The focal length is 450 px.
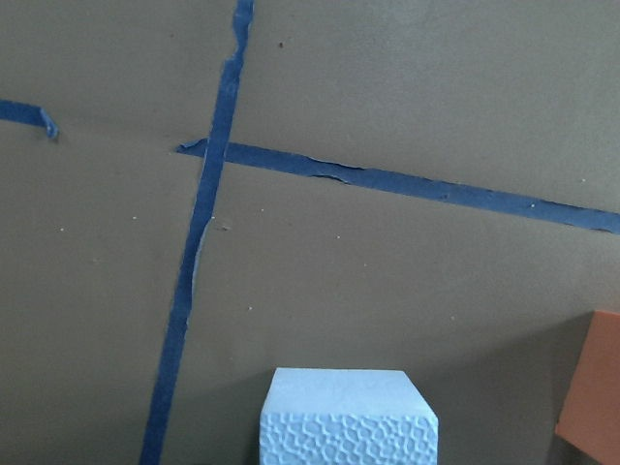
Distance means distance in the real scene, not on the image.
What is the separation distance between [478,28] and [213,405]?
22.1 cm

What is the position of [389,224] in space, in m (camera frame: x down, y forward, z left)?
(-0.003, 0.214, -0.038)

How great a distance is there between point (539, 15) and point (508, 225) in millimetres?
106

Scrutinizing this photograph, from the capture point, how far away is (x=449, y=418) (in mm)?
207

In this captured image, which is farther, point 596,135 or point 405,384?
point 596,135

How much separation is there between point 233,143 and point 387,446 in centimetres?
14.7

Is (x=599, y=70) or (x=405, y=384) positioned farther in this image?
(x=599, y=70)

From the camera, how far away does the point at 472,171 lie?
0.215m

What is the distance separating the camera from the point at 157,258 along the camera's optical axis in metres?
0.214

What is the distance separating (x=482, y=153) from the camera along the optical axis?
21.5 centimetres

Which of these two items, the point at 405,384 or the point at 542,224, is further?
the point at 542,224

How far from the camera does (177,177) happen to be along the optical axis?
0.710 feet

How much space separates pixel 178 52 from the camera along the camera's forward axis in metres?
0.221

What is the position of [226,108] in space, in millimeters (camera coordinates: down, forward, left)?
(-60, 219, 41)

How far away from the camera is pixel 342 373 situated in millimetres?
204

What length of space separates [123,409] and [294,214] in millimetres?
121

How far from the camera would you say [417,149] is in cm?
21.6

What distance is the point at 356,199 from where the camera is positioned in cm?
21.5

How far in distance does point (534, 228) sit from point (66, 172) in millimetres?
226

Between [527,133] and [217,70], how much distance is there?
15.4 cm

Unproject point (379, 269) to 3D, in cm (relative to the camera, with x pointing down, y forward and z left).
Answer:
(1.8, 21.2, -3.2)
